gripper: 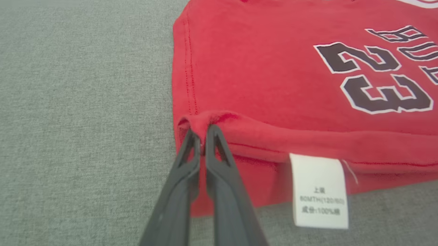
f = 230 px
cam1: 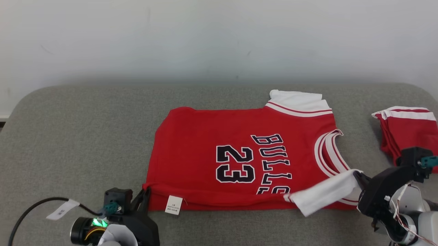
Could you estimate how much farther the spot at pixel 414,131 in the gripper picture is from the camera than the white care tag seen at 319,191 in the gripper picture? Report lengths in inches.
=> 3.2 in
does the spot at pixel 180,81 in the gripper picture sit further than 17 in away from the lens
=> No
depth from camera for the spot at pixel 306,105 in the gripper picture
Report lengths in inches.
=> 7.7 in
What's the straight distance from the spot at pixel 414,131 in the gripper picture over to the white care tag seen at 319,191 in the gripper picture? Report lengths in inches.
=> 5.5 in
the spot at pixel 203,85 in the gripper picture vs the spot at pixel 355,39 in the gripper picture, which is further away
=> The spot at pixel 355,39 in the gripper picture
